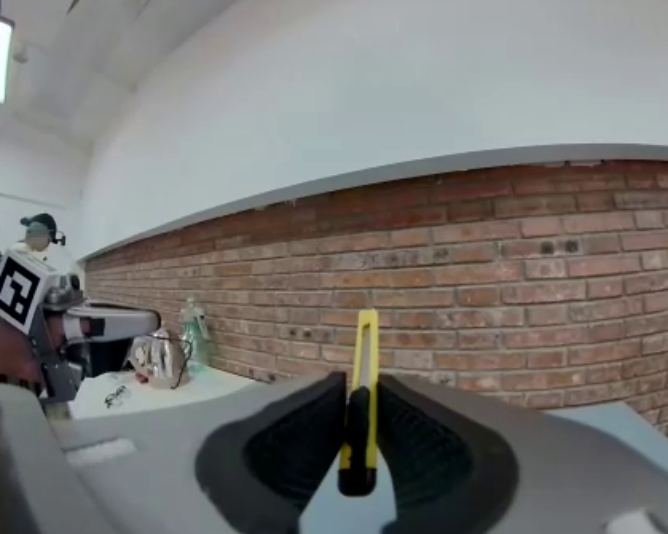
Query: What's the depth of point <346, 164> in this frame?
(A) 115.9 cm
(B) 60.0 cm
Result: B
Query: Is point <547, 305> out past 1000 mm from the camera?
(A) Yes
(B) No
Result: B
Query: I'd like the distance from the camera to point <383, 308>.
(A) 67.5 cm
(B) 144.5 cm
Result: A
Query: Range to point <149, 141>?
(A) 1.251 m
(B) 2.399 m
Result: A
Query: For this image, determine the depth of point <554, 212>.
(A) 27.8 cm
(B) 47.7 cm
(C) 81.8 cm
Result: B
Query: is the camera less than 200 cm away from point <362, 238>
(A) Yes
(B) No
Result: A
